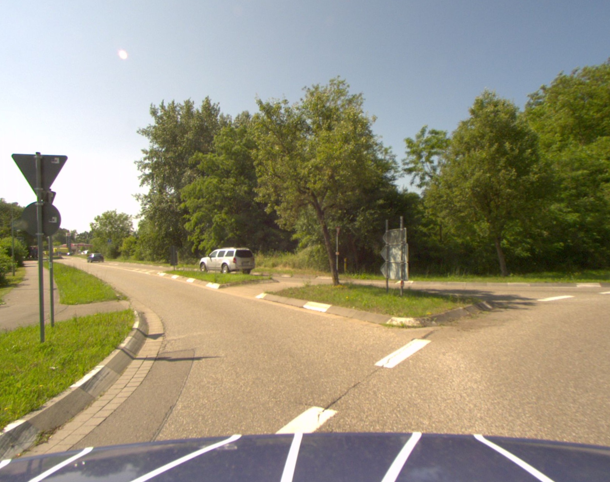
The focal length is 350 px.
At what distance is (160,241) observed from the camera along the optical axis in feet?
144

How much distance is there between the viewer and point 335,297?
10577 mm

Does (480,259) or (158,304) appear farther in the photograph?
(480,259)

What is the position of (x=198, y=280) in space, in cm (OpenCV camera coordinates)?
(-548, 202, 1773)

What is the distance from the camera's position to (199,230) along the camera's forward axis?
120 feet

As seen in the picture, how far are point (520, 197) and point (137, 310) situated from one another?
15496 mm

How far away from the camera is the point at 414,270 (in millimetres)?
22313

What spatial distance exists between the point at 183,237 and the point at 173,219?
5288 millimetres

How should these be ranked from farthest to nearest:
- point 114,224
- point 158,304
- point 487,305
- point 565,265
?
point 114,224
point 565,265
point 158,304
point 487,305

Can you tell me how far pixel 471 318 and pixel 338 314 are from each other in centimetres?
308

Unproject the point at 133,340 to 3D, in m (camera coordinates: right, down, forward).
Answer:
(-3.26, 1.88, 6.46)

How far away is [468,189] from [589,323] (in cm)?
875

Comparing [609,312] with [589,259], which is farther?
[589,259]

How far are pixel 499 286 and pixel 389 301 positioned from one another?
7.84 m

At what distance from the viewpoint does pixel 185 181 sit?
125 feet

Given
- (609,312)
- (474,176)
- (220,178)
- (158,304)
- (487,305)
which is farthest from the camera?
(220,178)

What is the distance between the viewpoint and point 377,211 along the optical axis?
2147 cm

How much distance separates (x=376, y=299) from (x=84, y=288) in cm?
1380

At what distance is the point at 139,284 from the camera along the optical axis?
1849 cm

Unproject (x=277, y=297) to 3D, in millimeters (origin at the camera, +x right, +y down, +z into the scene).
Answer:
(-929, 1851, 11232)

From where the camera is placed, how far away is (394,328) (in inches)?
273

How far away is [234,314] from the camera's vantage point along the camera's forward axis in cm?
945
